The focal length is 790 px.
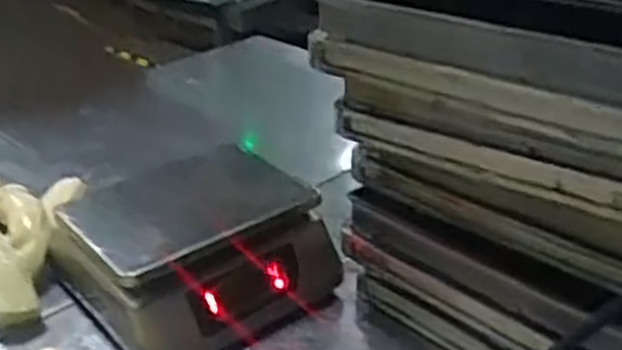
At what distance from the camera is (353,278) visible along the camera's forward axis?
0.87 m

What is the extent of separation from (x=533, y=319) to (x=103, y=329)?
1.424 feet

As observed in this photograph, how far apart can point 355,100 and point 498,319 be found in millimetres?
246

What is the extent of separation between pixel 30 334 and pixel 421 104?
0.47 metres

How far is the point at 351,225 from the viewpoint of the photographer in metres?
0.79

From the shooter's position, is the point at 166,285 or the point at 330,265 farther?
the point at 330,265

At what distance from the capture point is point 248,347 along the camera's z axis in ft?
2.52

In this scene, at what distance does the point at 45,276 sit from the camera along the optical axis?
0.97m

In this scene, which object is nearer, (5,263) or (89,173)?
(5,263)

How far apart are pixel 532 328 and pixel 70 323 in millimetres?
483

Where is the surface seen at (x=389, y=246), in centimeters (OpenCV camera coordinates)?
(7.5, 6.9, 76.2)

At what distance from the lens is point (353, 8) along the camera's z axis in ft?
2.20

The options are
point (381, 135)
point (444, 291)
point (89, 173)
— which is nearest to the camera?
point (444, 291)

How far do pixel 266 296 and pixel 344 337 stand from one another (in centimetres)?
8.9

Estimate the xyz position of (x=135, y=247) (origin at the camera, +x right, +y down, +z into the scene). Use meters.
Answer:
(-0.172, 0.071, 0.785)

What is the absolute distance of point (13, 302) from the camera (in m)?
0.82

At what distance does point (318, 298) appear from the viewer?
35.46 inches

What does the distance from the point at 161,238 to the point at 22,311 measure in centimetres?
15.9

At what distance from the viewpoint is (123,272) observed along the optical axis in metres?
0.75

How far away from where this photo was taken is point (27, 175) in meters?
1.24

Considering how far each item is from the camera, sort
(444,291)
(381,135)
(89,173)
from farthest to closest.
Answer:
(89,173), (381,135), (444,291)

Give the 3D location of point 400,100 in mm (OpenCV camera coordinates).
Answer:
(84, -70, 743)

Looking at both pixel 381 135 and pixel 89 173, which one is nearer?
pixel 381 135
